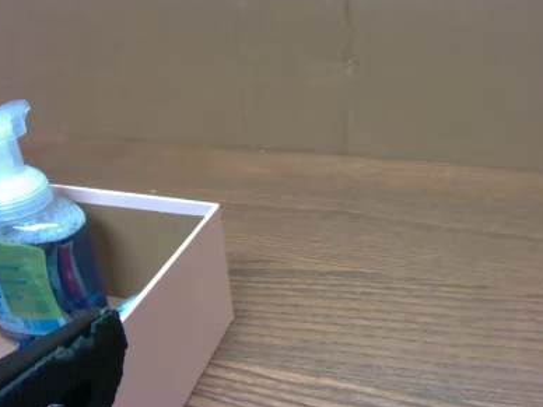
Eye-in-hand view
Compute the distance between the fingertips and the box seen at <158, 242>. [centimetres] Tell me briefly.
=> Approximately 27.7 centimeters.
